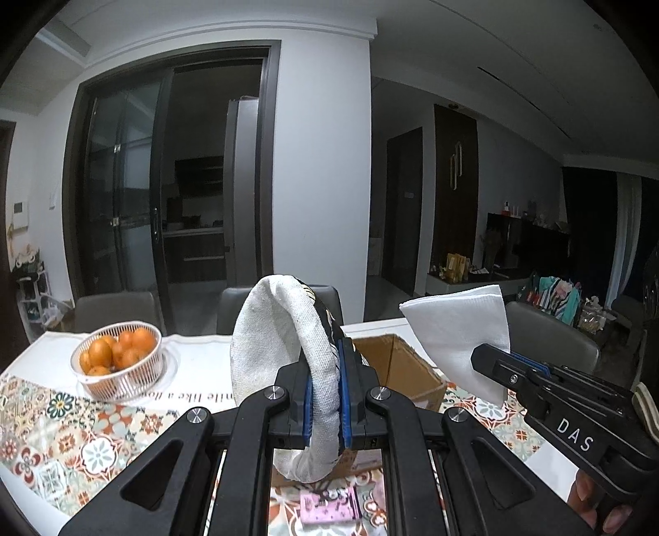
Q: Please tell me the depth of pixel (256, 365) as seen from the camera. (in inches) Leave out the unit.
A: 5.1
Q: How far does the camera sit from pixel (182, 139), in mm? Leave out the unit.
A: 2692
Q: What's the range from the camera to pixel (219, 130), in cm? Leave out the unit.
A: 278.4
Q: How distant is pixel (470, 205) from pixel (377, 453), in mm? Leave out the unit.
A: 2971
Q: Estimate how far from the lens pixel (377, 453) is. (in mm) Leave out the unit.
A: 268
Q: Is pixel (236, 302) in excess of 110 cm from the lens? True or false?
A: false
